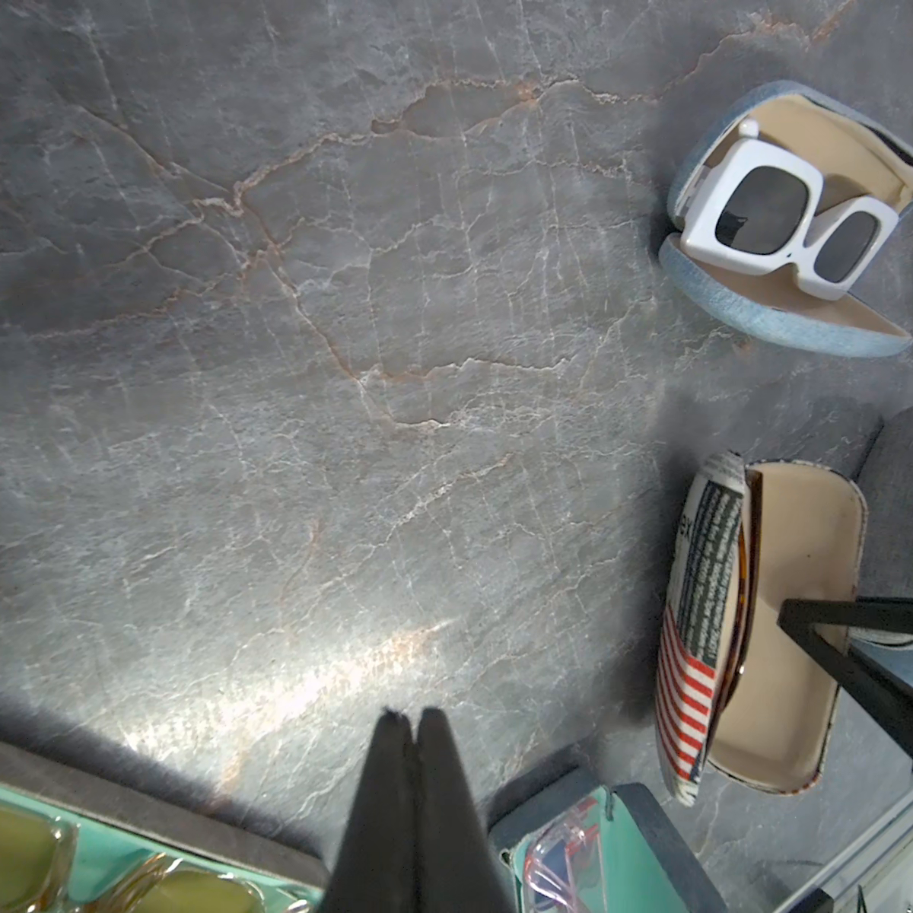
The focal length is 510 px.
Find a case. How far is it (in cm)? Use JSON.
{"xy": [774, 521], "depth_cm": 25.4}
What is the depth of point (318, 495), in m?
0.184
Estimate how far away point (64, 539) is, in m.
0.151
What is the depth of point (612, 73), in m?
0.217
